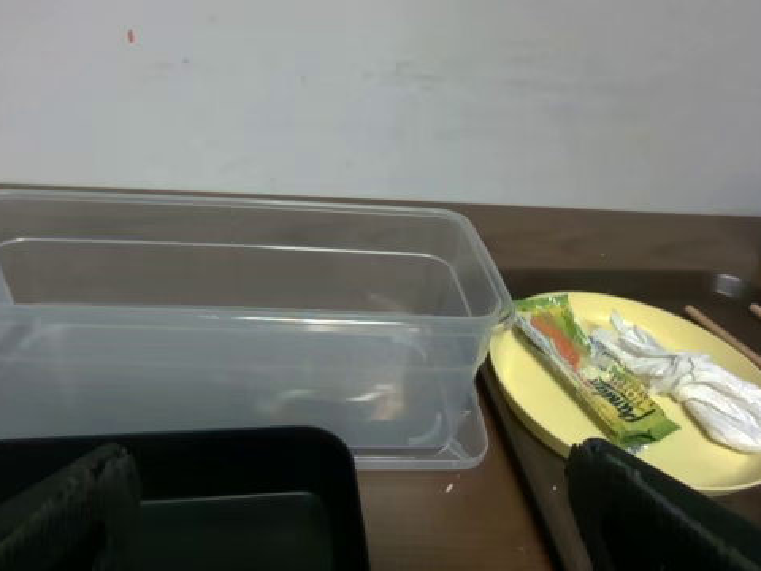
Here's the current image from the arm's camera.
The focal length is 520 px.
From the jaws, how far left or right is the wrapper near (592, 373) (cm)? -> 16.8 to the right
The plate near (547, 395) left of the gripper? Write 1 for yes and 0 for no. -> 0
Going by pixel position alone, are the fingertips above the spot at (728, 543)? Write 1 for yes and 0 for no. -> 1
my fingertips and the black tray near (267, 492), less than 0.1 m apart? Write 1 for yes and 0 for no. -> 0
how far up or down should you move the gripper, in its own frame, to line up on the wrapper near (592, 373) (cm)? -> 13.8 down
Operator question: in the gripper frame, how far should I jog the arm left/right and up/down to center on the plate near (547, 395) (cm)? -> 13.1 to the right; 14.1 down
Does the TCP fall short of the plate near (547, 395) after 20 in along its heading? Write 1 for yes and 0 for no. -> 0
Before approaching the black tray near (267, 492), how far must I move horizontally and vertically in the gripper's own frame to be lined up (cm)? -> 4.3 to the left; 14.3 down
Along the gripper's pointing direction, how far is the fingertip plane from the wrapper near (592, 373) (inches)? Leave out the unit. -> 8.8
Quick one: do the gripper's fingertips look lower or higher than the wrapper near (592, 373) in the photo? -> lower
